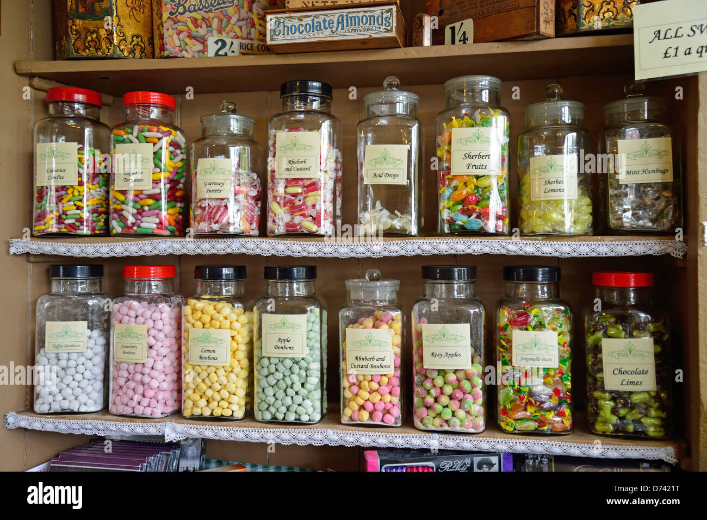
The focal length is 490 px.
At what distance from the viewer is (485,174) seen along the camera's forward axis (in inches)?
42.8

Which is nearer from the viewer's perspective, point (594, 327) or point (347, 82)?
point (594, 327)

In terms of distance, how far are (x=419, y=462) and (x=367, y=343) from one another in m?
0.30

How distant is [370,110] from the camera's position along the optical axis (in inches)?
48.2

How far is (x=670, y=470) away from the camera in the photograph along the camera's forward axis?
103cm

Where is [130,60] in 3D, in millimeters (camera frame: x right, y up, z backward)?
(-565, 505, -1238)

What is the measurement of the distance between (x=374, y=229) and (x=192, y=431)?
25.8 inches

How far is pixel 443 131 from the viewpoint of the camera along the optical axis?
1146 millimetres

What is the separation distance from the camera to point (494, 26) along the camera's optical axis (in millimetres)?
1104

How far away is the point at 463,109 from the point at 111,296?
1.06m

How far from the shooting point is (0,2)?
4.04 ft

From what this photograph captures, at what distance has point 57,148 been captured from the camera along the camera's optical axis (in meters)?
1.24

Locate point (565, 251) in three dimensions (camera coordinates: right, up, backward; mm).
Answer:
(461, 18, -1065)

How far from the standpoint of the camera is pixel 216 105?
4.76ft

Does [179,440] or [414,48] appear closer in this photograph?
[414,48]

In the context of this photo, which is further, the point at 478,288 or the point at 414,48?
the point at 478,288

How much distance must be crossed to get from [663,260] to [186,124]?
135 cm

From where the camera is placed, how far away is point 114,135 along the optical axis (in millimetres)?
1247

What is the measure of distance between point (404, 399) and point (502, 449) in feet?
0.80

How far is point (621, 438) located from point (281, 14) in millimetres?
1219

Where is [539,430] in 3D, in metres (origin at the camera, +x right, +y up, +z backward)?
(0.41, -0.38, -1.08)
